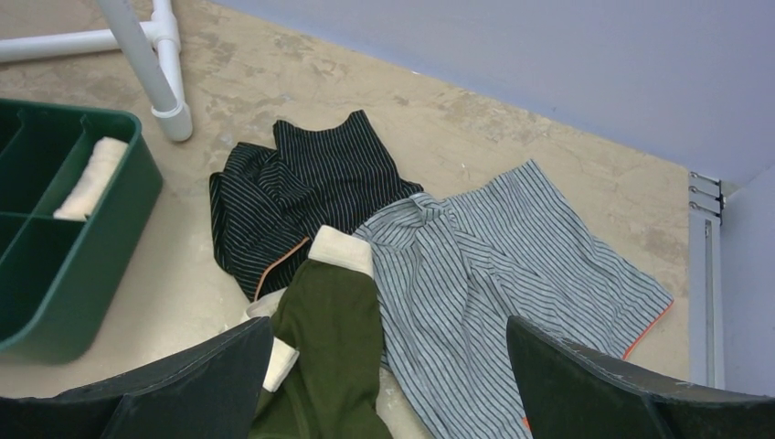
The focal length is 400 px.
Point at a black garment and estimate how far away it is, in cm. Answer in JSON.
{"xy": [321, 182], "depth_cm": 44.4}
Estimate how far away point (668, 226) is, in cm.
48.6
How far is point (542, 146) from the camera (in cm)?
53.8
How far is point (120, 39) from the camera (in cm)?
36.8
